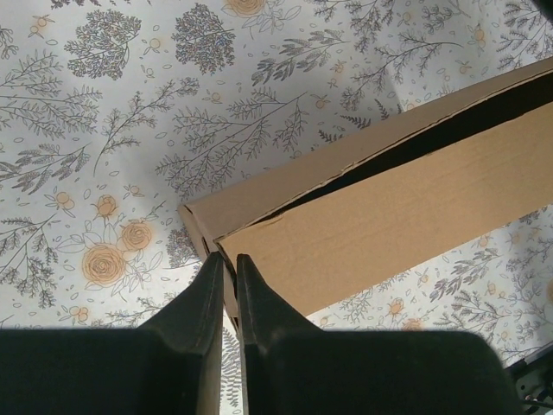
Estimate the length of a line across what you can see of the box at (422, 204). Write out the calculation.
True size ≈ 8.3 cm
Opposite edges: (388, 120), (442, 251)
Size in the image = √((442 − 388)² + (251 − 120)²) = 142 px
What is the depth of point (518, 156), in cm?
21.5
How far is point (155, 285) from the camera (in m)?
0.364
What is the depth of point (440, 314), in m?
0.443
